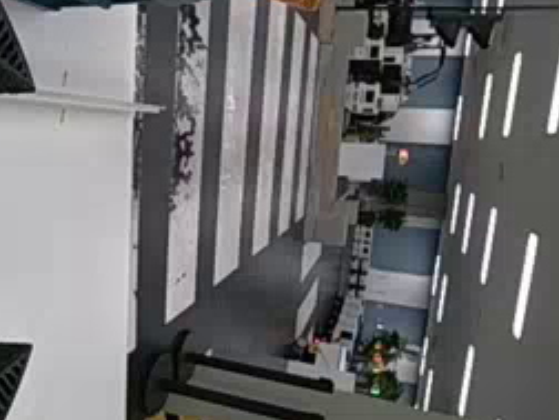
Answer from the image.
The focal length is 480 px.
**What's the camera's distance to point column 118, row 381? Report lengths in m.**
0.62

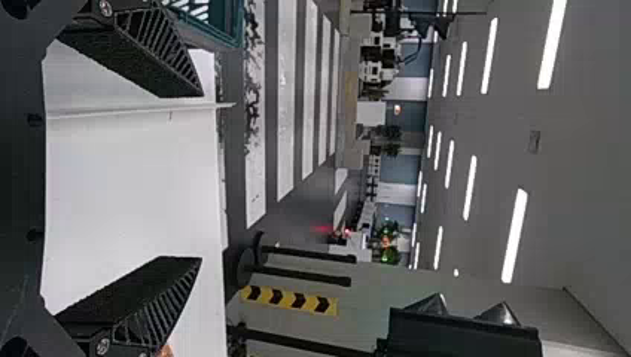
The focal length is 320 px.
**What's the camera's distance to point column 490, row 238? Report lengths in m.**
4.80

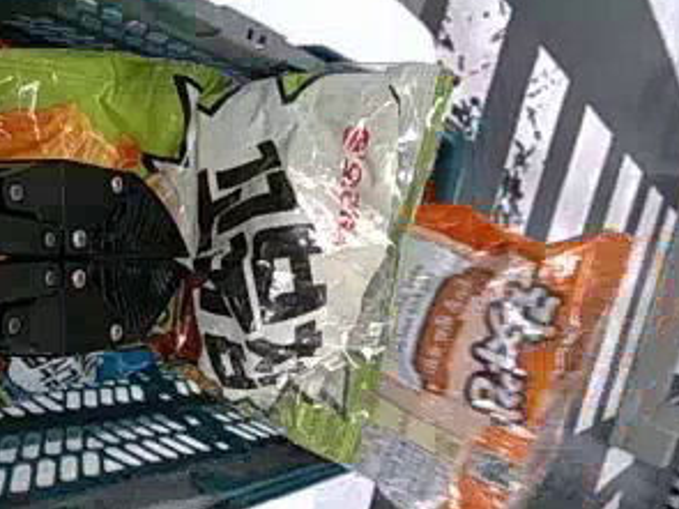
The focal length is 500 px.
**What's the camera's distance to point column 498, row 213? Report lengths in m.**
2.31

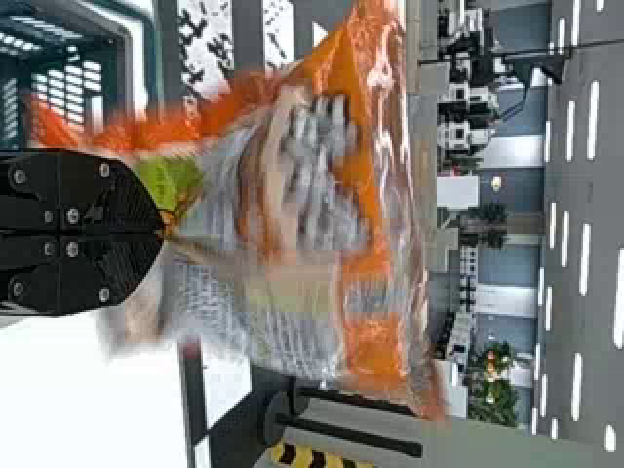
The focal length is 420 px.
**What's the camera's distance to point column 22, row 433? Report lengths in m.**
0.44

